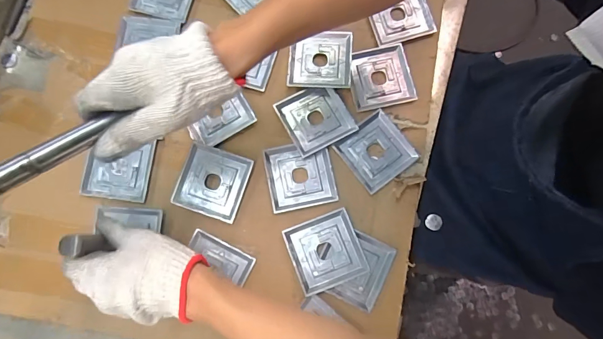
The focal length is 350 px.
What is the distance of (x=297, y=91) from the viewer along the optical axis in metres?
0.505

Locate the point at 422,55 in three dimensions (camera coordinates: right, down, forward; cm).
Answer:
(17.8, -16.7, 52.2)

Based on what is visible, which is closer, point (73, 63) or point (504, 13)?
point (73, 63)

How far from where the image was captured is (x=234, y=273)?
0.463m

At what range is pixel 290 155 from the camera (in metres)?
0.493

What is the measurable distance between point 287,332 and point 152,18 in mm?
473

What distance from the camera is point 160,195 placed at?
483mm

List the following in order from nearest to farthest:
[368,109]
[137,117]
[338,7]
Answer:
1. [137,117]
2. [338,7]
3. [368,109]

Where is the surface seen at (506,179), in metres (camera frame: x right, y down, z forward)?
(0.274, 0.014, 0.474)

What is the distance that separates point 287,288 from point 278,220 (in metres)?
0.091

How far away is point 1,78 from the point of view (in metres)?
0.524

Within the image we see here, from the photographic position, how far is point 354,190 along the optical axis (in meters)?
0.487

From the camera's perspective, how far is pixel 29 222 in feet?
1.556

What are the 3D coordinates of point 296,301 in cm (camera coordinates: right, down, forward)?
(-0.7, 17.5, 46.2)

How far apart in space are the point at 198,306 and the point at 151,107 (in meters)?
0.196

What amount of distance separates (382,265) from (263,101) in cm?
27.8

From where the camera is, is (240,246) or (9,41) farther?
(9,41)

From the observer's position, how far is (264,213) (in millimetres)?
479

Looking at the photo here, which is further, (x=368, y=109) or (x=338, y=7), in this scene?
(x=368, y=109)

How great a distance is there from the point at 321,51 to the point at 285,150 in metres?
0.155

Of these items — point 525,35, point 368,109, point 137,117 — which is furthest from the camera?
point 525,35

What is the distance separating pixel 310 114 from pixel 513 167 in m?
0.283

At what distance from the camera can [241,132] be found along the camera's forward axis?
49.8 centimetres
